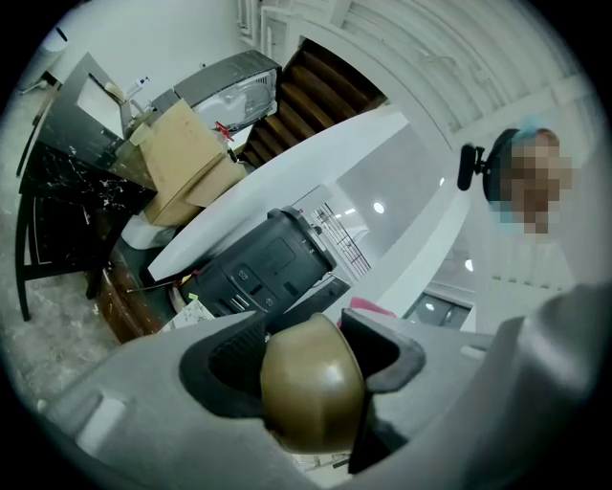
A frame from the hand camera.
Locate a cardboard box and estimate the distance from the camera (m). (186,159), 0.46 m
